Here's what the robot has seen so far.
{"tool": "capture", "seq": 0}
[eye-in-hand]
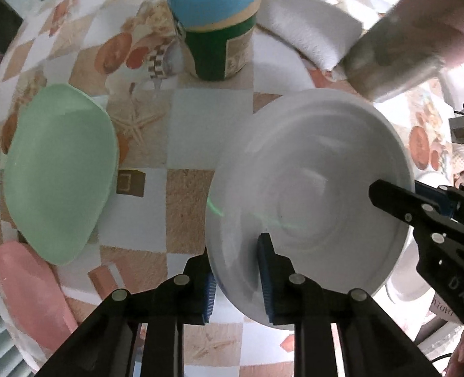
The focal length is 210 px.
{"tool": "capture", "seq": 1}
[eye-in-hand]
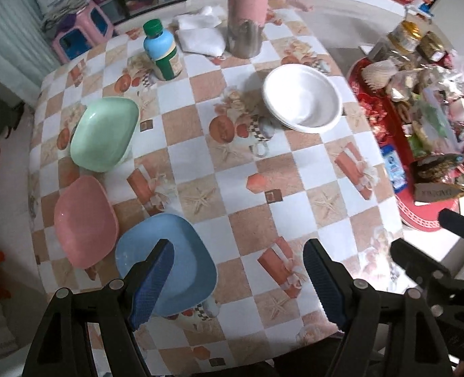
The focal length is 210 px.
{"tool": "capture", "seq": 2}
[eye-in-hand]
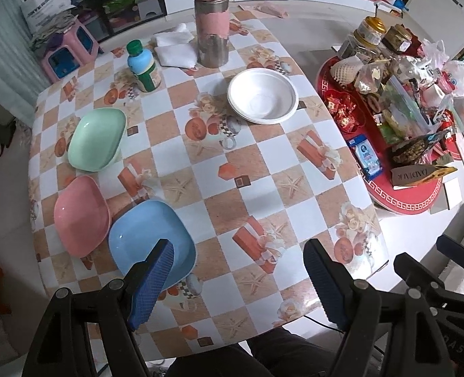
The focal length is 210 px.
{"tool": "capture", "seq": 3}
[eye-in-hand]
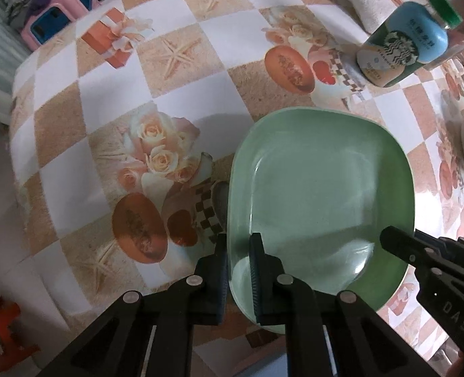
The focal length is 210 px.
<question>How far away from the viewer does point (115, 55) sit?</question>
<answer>135mm, roughly.</answer>
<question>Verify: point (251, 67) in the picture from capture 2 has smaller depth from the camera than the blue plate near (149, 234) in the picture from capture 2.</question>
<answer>no</answer>
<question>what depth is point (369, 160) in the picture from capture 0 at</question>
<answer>About 114mm from the camera.</answer>
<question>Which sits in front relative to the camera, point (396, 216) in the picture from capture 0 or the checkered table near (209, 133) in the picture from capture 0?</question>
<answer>point (396, 216) in the picture from capture 0</answer>
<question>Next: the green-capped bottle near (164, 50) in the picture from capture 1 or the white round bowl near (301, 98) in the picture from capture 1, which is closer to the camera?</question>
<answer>Closer: the green-capped bottle</answer>
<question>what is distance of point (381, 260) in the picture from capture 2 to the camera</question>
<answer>Approximately 319mm.</answer>
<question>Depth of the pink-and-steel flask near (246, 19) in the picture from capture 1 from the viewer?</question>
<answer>Its depth is about 249mm.</answer>
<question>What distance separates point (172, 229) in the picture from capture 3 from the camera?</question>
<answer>It's roughly 136mm from the lens.</answer>
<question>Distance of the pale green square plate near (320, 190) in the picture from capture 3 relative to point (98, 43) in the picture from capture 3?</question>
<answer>Straight line: 240mm.</answer>
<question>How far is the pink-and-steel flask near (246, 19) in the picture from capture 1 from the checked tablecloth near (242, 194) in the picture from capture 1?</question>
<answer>roughly 285mm</answer>
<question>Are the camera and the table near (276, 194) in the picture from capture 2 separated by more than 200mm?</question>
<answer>yes</answer>
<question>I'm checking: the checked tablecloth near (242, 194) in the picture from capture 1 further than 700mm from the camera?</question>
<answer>no</answer>
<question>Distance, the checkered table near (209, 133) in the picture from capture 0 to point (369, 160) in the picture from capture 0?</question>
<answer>Best guess: 114mm.</answer>
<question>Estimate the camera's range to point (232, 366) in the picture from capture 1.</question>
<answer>Somewhere near 251mm.</answer>
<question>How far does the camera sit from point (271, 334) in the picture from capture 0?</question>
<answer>Estimated at 154mm.</answer>
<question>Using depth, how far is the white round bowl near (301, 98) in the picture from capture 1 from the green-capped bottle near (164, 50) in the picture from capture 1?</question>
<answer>247mm</answer>
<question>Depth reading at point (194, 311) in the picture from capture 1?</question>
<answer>Depth: 272mm.</answer>
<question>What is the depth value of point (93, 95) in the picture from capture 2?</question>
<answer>The camera is 389mm from point (93, 95) in the picture from capture 2.</answer>
